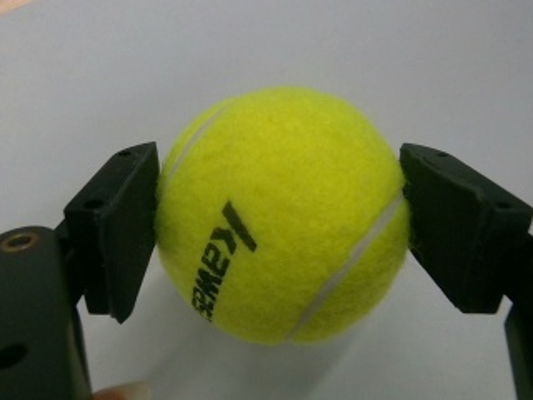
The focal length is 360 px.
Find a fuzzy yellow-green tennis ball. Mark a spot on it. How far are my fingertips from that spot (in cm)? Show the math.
Where the fingertips would meet: pixel (270, 184), depth ≈ 10.8 cm
Fuzzy yellow-green tennis ball: pixel (282, 212), depth ≈ 6.1 cm
Forward = object depth − fingertip depth = 6.1 − 10.8 = -4.7 cm
Right of the fingertips ≈ 0.0 cm
Down from the fingertips ≈ 0.7 cm
Distance = √(forward² + right² + down²) = √((-4.7)² + 0.0² + 0.7²) = 4.8 cm
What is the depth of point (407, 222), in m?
0.077
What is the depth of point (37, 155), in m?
0.157
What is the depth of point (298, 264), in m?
0.062
